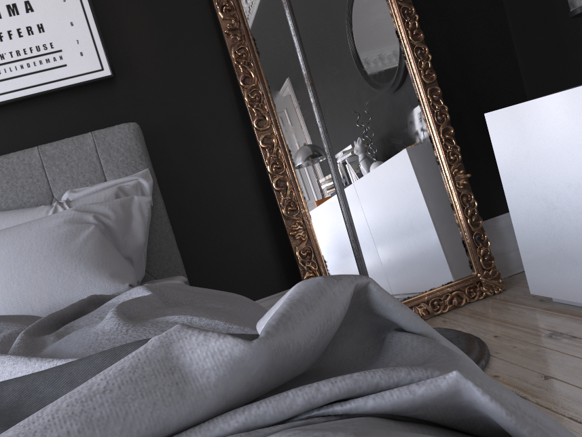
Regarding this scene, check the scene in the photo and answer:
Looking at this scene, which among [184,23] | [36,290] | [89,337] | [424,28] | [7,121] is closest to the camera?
[89,337]

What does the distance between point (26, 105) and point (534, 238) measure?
2293 mm

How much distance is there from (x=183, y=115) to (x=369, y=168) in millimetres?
930

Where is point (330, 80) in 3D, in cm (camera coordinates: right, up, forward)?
(19, 67, 294)

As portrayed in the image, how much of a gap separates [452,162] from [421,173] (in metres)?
0.18

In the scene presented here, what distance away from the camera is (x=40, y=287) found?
75.6 inches

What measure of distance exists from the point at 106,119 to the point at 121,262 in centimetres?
91

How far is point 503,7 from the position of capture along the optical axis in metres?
3.33

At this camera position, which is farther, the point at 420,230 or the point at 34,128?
the point at 420,230

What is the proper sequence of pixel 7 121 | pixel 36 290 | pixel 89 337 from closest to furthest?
1. pixel 89 337
2. pixel 36 290
3. pixel 7 121

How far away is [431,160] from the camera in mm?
3044

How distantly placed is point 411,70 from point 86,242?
5.99 ft

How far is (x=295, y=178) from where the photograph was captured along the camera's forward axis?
2.84m

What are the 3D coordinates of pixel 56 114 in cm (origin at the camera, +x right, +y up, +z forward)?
(-106, 47, 269)

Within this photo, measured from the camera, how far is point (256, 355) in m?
0.58

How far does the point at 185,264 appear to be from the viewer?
2850 millimetres

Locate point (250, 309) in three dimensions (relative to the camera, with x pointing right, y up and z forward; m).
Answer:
(-0.12, -0.26, 1.74)

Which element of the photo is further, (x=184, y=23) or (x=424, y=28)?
(x=424, y=28)

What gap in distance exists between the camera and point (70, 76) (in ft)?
8.72

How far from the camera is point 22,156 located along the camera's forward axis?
2.51m

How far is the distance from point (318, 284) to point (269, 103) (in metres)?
2.24

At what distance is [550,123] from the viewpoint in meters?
2.33
